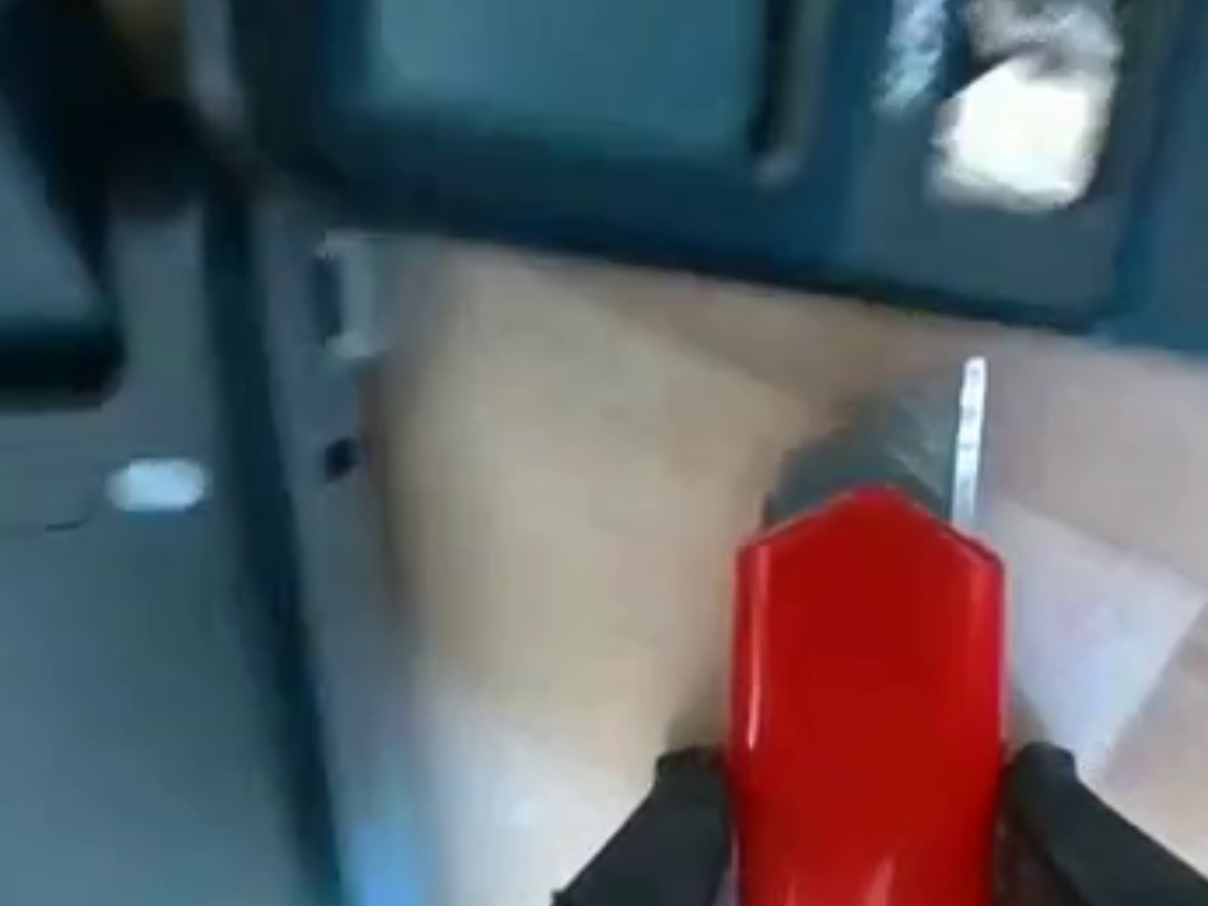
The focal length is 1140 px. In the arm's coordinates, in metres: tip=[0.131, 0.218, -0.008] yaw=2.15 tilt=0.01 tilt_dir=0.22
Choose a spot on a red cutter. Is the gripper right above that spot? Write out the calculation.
Red cutter: pixel (863, 736)
Spot straight below the gripper: (885, 809)
Error right in the image ≈ -0.003 m
Error up in the image ≈ 0.012 m
Image right, in the arm's axes = (cos(yaw), sin(yaw)) = (cos(2.15), sin(2.15)) = (-0.547, 0.837)
Image up, in the arm's axes = (-sin(yaw), cos(yaw)) = (-0.837, -0.547)
Move = error right × image right + error up × image up = -0.003 × (-0.547, 0.837) + 0.012 × (-0.837, -0.547) = (-0.008, -0.009) m
Target = tip + move = (0.131, 0.218) + (-0.008, -0.009) = (0.123, 0.209) m
Distance to move = √((-0.008)² + (-0.009)²) = 0.012 m
Lined up (within 0.02 m)? 0.012 < 0.02, so yes
